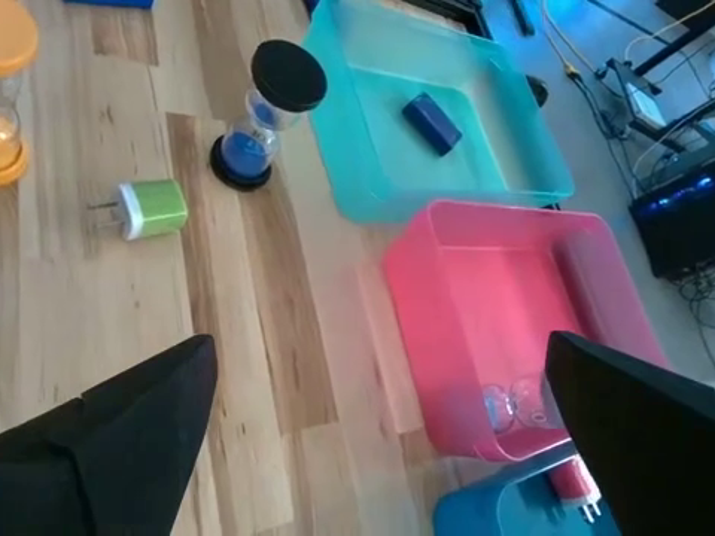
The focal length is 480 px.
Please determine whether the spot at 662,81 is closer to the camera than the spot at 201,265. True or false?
False.
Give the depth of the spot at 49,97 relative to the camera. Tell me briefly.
In camera coordinates, the spot at 49,97 has a depth of 29.7 centimetres.
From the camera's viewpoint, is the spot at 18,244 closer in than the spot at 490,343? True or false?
True.
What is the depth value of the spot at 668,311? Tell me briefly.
From the lens, the spot at 668,311 is about 265.3 centimetres away.
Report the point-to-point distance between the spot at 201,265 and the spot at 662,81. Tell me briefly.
Going straight from the spot at 201,265 to the spot at 662,81 covers 443.4 centimetres.
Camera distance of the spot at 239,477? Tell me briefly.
The spot at 239,477 is at a depth of 27.5 centimetres.
